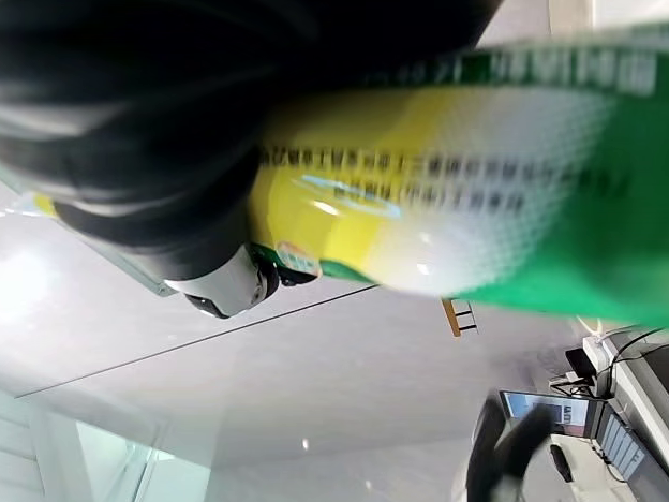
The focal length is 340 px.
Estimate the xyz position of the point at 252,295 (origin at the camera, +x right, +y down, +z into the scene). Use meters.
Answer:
(-0.028, 0.015, 0.110)

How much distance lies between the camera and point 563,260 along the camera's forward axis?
8.2 centimetres

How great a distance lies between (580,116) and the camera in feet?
0.235

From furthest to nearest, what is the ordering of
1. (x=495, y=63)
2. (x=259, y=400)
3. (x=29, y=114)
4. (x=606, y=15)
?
(x=259, y=400)
(x=606, y=15)
(x=495, y=63)
(x=29, y=114)

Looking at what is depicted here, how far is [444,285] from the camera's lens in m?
0.098

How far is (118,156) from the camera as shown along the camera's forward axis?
0.060 m

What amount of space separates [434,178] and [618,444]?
1.146m

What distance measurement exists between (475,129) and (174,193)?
0.070 m

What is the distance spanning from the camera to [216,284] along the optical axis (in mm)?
97

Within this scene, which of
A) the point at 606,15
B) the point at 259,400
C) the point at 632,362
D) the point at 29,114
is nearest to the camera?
the point at 29,114

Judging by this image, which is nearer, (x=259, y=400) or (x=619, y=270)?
(x=619, y=270)

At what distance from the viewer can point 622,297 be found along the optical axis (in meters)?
0.077

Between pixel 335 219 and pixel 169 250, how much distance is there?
4.5cm

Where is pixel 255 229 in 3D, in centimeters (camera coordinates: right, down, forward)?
(-2.2, -0.6, 9.1)

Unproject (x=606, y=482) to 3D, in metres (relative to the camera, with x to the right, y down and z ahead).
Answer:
(0.792, 0.675, 0.992)

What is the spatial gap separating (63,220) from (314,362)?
971 millimetres

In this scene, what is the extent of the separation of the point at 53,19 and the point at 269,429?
152.1 centimetres

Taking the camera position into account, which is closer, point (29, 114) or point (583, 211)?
point (29, 114)

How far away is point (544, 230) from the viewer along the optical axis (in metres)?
0.082

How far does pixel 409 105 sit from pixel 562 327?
1042mm

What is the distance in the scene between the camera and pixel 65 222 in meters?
0.077

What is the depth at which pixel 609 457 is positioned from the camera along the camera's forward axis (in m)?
0.907

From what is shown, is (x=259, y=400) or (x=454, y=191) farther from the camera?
(x=259, y=400)
